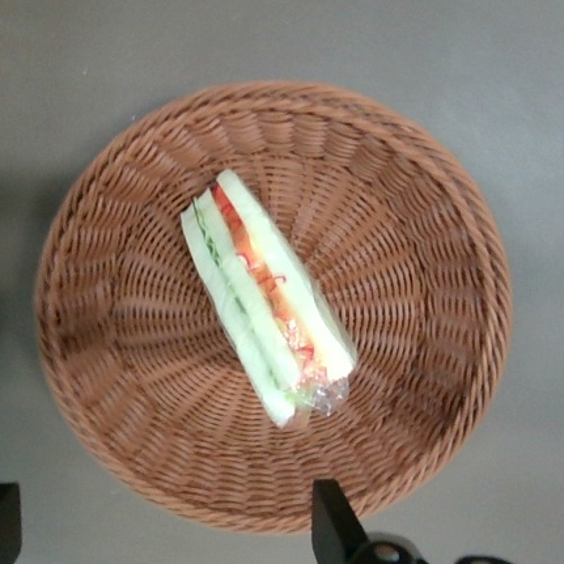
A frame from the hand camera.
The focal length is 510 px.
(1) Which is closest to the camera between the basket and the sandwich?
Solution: sandwich
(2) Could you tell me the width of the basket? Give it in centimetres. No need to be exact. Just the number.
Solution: 29
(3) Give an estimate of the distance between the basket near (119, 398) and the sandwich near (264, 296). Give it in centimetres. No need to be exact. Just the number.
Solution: 16
